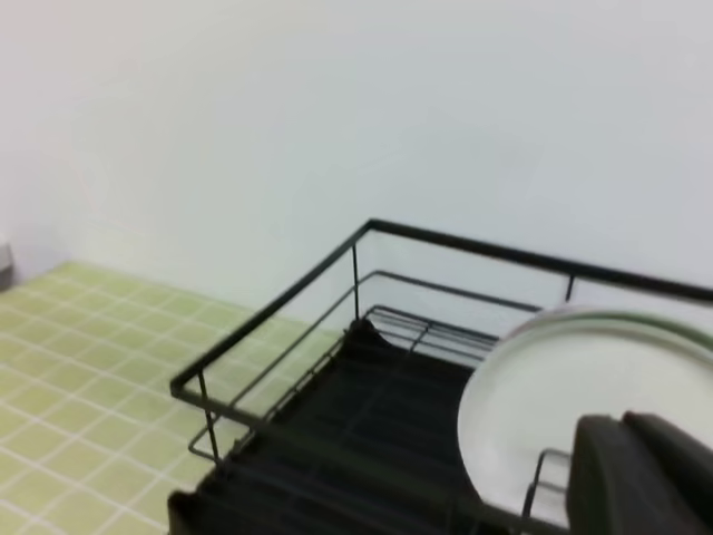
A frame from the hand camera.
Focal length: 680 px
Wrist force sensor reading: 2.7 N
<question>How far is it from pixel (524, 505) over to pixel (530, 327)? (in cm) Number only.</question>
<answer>11.4</answer>
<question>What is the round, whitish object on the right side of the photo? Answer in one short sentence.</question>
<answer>It is a plate.</answer>
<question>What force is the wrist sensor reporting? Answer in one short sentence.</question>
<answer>The wrist sensor is reporting a force of 2.7 N.</answer>
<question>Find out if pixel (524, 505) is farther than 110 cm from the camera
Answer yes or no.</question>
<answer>No.</answer>
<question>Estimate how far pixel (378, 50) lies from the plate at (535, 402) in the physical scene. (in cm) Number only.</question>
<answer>33.5</answer>
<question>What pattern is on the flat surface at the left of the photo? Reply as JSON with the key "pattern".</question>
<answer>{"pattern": "grid"}</answer>
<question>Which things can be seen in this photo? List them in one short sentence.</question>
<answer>A black wire dish rack, round plates, a yellow-green tiled surface, a pale wall and part of a dark gripper are in view.</answer>
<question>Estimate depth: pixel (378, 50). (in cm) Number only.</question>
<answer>60.4</answer>
